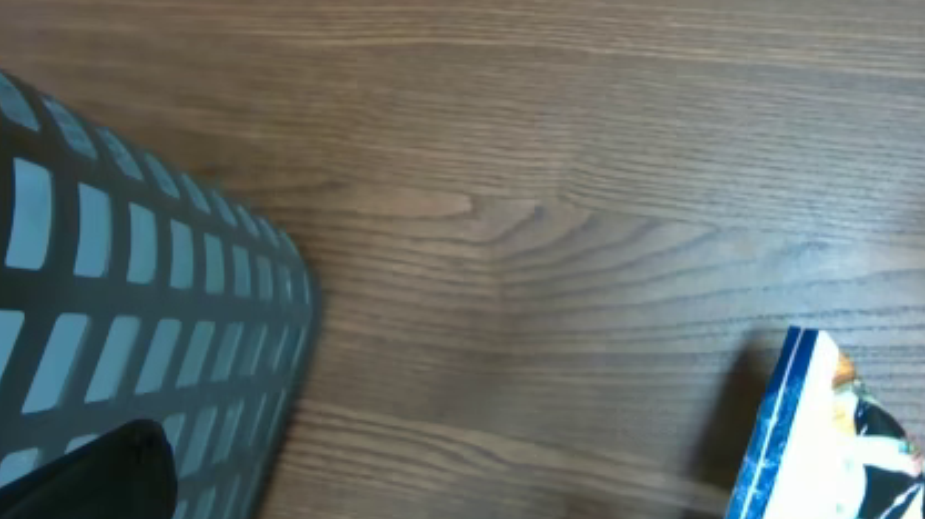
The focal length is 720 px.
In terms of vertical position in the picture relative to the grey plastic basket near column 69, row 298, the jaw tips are further down.
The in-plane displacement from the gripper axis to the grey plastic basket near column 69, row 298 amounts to 12.0 cm left and 3.0 cm down.
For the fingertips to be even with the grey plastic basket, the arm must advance 8.5 cm.
